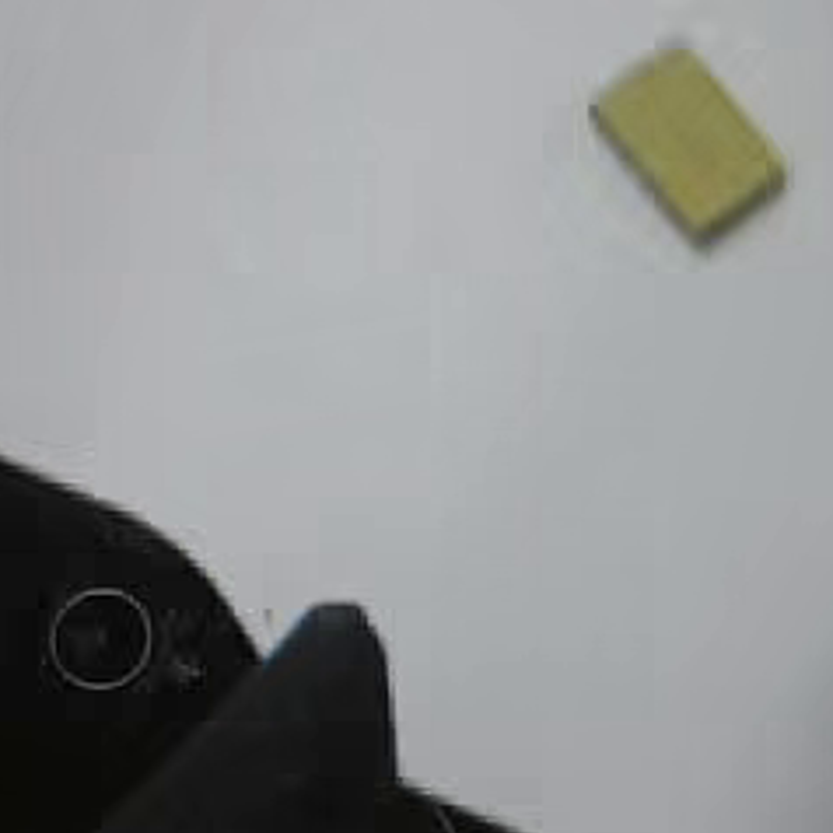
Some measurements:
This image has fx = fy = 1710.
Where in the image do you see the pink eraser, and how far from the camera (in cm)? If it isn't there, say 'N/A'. N/A
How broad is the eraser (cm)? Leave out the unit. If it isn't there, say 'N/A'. 2
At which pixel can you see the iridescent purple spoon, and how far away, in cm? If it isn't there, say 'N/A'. N/A
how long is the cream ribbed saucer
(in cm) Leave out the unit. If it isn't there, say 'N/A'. N/A
